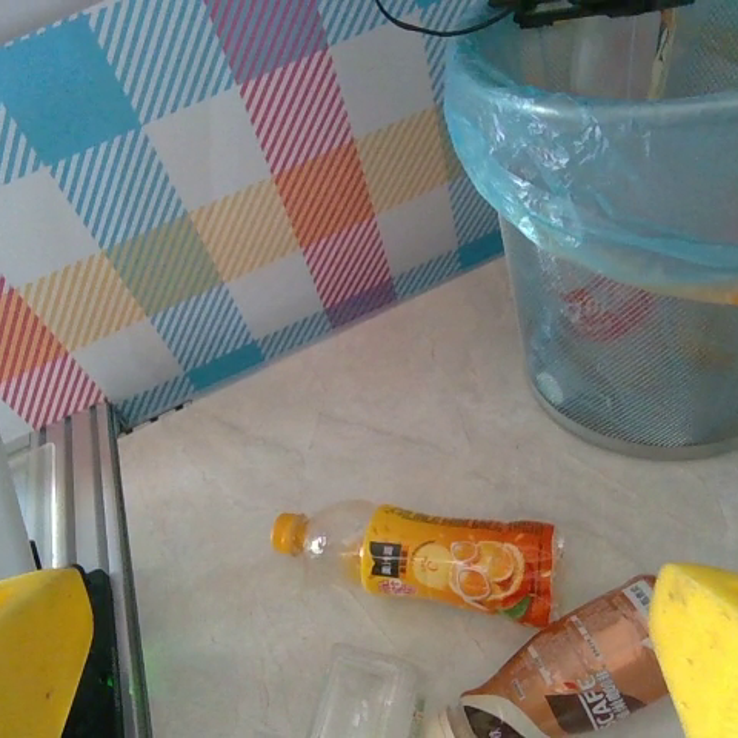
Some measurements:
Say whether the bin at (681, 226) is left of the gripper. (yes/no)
No
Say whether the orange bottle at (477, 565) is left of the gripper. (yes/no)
No
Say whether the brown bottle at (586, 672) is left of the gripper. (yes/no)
No
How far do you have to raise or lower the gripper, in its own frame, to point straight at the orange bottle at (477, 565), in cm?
20.3 centimeters down
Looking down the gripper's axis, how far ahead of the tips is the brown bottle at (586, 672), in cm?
Approx. 15.3 centimeters
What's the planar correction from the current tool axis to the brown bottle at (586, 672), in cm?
12.2 centimeters right and 21.9 centimeters down
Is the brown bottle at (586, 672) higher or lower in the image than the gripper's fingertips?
Lower
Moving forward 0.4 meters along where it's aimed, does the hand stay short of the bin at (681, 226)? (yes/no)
No
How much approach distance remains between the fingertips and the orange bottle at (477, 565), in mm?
Approx. 217 millimeters
